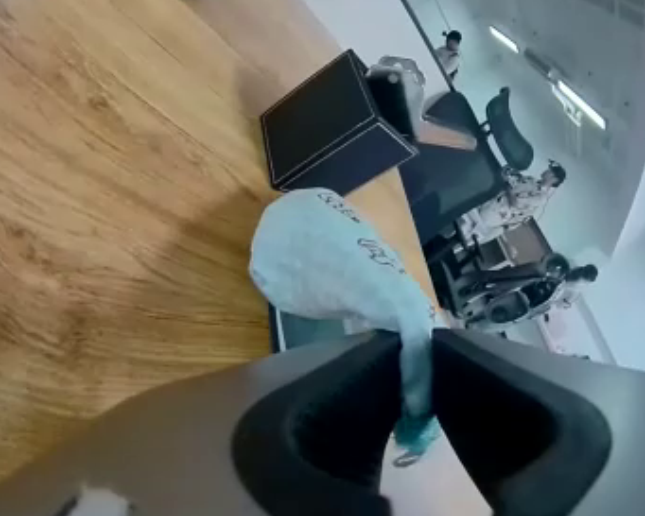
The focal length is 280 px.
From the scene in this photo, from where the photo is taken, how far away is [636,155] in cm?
123.9

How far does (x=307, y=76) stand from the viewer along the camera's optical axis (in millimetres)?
405

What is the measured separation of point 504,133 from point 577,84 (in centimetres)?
382.6

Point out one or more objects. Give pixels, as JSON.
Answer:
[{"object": "fabric", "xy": [328, 254]}]

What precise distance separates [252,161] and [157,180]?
0.09 m

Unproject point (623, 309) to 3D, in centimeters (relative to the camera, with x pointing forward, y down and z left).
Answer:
(243.6, 95.7, -372.3)

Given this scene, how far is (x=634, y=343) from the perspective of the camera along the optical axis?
7.489 ft

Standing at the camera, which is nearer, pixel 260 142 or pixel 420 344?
pixel 420 344

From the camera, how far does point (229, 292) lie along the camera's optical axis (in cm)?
19.3

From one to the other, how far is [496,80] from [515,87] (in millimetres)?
378

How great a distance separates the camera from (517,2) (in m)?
2.50

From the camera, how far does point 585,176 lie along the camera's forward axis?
2873mm

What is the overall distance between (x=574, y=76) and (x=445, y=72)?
3.98 m

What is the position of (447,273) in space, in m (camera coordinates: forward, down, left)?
(1.059, 0.075, -0.479)

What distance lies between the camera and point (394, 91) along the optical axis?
206mm

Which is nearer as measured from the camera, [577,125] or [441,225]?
[441,225]

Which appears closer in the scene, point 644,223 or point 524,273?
point 524,273

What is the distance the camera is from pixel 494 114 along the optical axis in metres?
0.76
